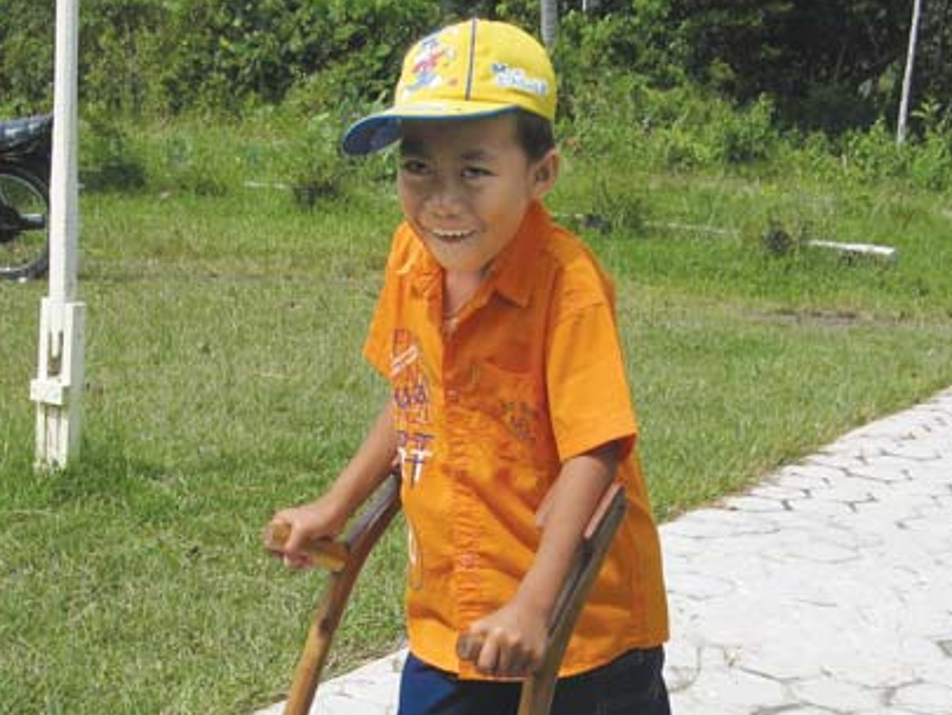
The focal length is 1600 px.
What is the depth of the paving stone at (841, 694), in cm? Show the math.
Opposite edges: (792, 682), (879, 706)
Real size ≈ 22.4 cm
Size in pixels = sqrt((879 - 792)^2 + (706 - 682)^2) = 90 px
Distance from the camera = focal length * real size / size in pixels = 1600 * 22.4 / 90 = 398.2 cm
